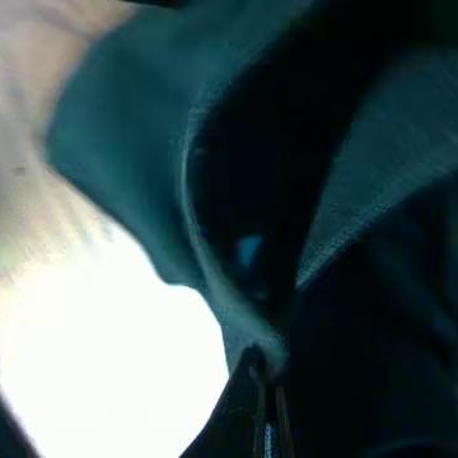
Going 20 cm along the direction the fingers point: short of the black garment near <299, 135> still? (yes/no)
no
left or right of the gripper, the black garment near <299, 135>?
right
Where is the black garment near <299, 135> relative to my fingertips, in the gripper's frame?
1.4 cm to the right / 3.2 cm up / 11.0 cm forward
